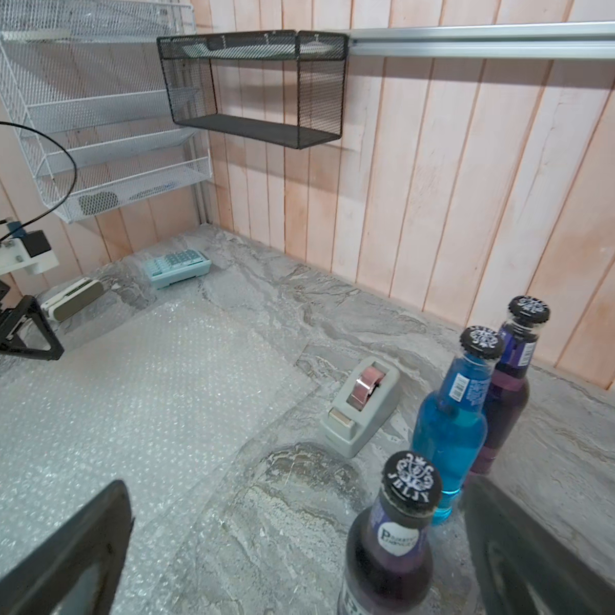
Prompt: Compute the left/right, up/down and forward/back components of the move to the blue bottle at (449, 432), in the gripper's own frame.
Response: Right 11.8cm, then down 12.4cm, then forward 14.4cm

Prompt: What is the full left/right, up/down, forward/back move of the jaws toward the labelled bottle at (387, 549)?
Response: Right 4.5cm, then down 10.3cm, then forward 4.7cm

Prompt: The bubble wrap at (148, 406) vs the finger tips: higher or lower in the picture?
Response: Higher

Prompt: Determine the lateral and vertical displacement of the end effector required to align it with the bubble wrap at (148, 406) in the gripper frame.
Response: Left 21.3cm, then down 24.2cm

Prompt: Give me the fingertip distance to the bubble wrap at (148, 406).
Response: 44.0cm

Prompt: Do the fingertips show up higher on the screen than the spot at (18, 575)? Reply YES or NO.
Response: YES

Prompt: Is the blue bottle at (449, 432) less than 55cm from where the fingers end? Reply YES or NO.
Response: YES

